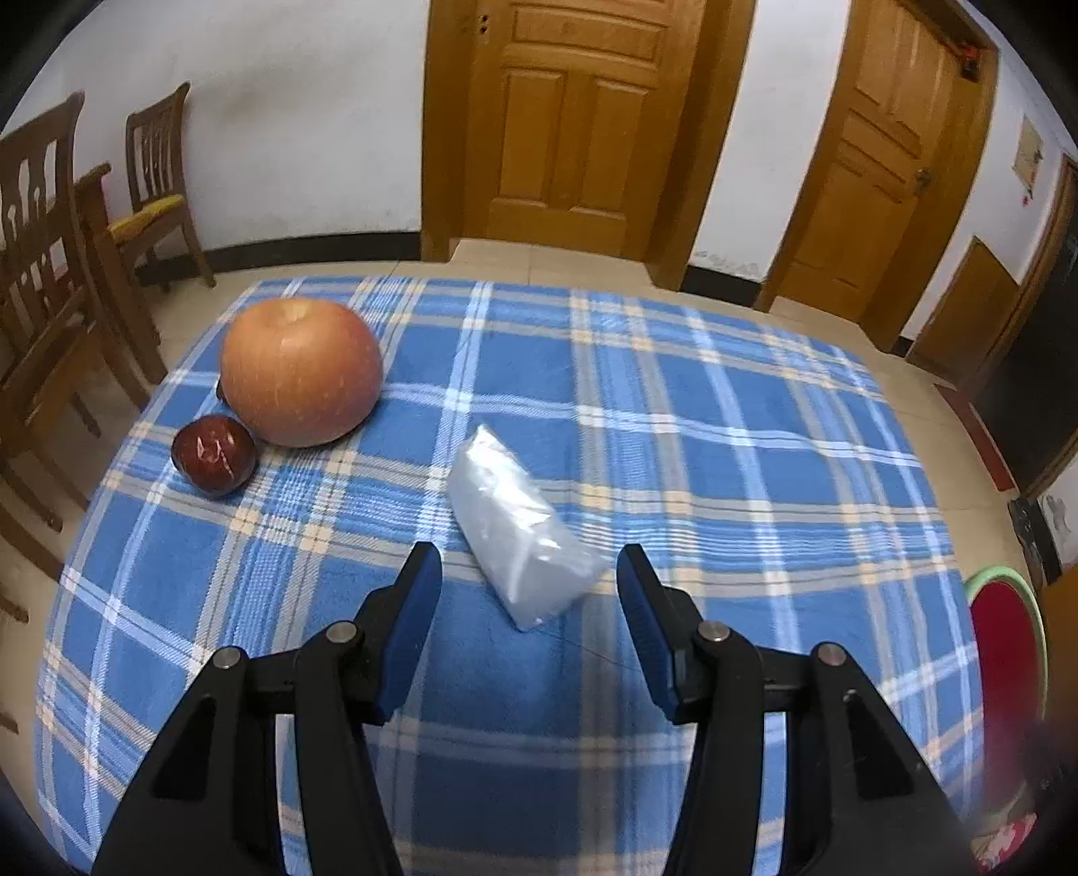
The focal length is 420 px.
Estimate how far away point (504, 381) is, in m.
0.212
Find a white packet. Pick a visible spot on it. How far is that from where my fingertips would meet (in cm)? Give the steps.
Where the fingertips would meet: pixel (533, 554), depth ≈ 13.1 cm
White packet: pixel (537, 567), depth ≈ 12.3 cm
Forward = object depth - fingertip depth = 12.3 - 13.1 = -0.8 cm
Right of the fingertips ≈ 0.1 cm
Down from the fingertips ≈ 0.2 cm
Total distance = sqrt(forward^2 + right^2 + down^2) = sqrt((-0.8)^2 + 0.1^2 + 0.2^2) = 0.8 cm
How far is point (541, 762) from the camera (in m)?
0.105
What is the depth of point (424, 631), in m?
0.098
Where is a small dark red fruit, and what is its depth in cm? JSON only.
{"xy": [215, 451], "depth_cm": 13.7}
